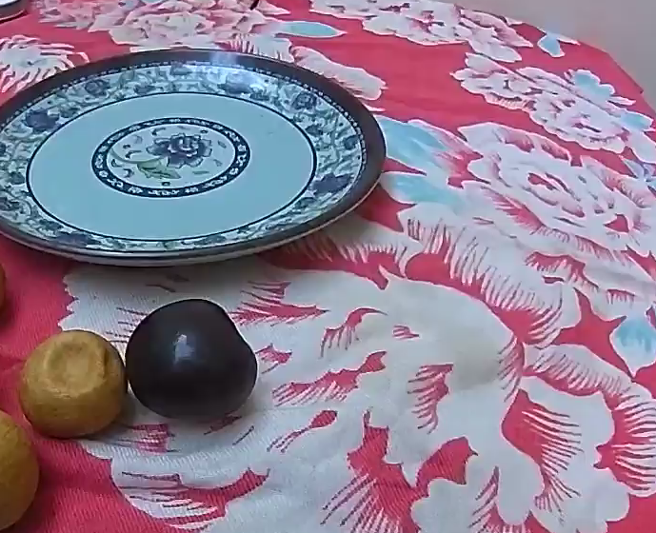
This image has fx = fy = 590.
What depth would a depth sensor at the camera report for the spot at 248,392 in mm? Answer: The depth is 122 millimetres.
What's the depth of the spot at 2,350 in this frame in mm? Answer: That's 129 millimetres.
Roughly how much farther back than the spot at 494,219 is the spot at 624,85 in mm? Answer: That's about 183 millimetres.
